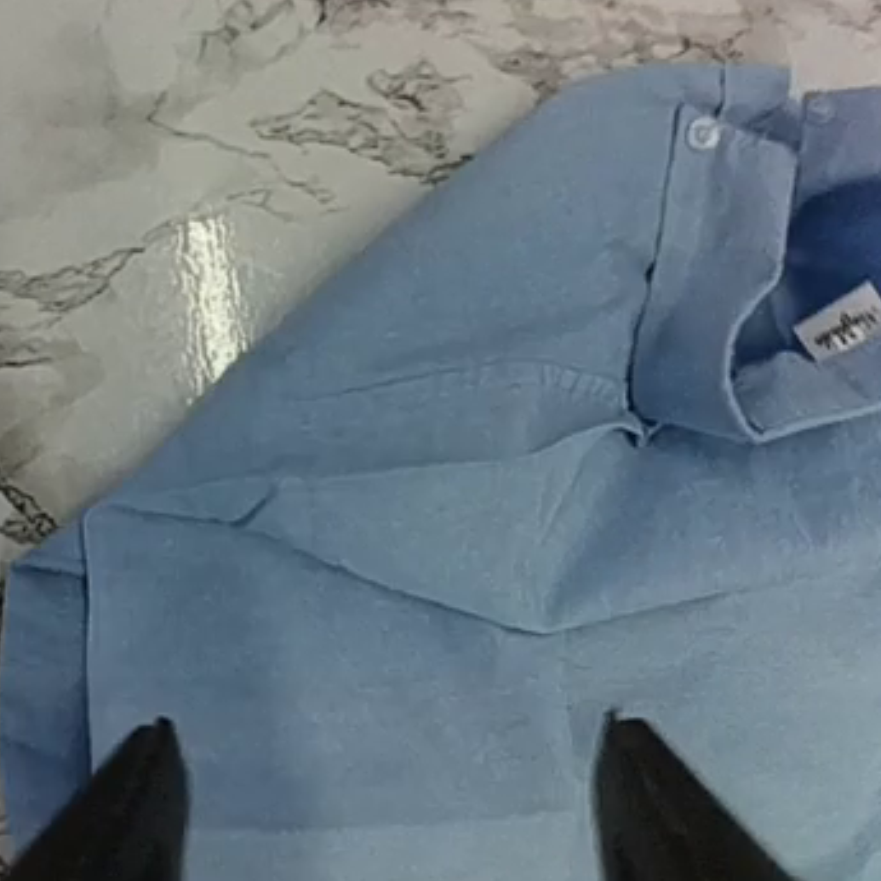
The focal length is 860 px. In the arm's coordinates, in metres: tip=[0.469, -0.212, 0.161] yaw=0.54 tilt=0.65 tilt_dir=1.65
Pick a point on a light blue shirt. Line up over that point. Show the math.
Light blue shirt: at (540, 481)
Spot straight below the gripper: (237, 598)
Gap right in the picture ≈ 0.079 m
Gap up in the picture ≈ 0.029 m
Picture right, in the arm's axes = (cos(yaw), sin(yaw)) = (cos(0.54), sin(0.54)) = (0.858, 0.514)
Picture up, in the arm's axes = (-sin(yaw), cos(yaw)) = (-0.514, 0.858)
Move = gap right × picture right + gap up × picture up = 0.079 × (0.858, 0.514) + 0.029 × (-0.514, 0.858) = (0.053, 0.065) m
Target = tip + move = (0.469, -0.212) + (0.053, 0.065) = (0.522, -0.147) m
Length of the move = √(0.053² + 0.065²) = 0.084 m
Lined up to begin with (within 0.02 m)? 0.084 ≥ 0.02, so no
